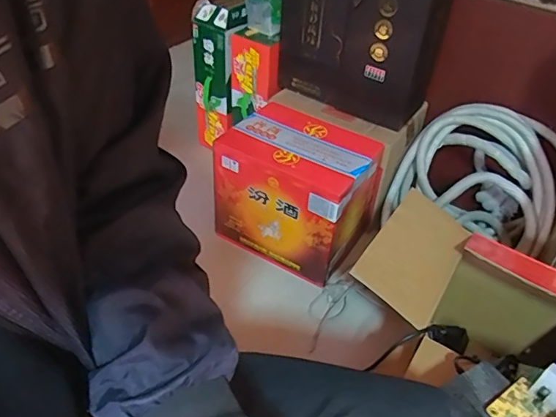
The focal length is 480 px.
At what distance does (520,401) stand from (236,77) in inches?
40.43

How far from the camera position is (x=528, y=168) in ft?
3.708

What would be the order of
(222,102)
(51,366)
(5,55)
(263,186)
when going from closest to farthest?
(5,55) → (51,366) → (263,186) → (222,102)

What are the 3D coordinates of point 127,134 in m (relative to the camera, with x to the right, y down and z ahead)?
(-0.102, -0.050, 0.334)

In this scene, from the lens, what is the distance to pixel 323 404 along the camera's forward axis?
46.2 cm

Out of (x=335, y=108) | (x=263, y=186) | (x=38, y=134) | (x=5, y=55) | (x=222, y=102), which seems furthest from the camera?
(x=222, y=102)

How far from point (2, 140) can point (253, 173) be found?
33.54 inches

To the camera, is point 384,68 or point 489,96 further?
point 489,96

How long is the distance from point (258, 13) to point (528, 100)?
2.315 feet

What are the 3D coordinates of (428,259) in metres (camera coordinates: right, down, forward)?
(0.262, 0.088, 0.823)

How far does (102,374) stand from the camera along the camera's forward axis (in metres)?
0.317

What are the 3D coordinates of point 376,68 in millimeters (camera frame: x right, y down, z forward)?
(229, -323, 1102)

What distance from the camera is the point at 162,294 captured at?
1.068ft

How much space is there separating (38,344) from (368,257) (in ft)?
1.818

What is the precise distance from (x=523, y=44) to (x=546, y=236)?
1.481 ft

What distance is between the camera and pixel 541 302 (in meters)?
0.878

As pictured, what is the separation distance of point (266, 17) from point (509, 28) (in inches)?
22.83

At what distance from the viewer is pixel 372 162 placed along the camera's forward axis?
107.4 centimetres

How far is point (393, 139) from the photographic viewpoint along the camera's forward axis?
1170mm

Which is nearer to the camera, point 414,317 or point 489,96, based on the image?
point 414,317

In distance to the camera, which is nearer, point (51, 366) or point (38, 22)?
point (38, 22)

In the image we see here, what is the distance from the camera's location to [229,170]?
1.110 metres

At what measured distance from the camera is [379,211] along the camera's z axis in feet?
4.203
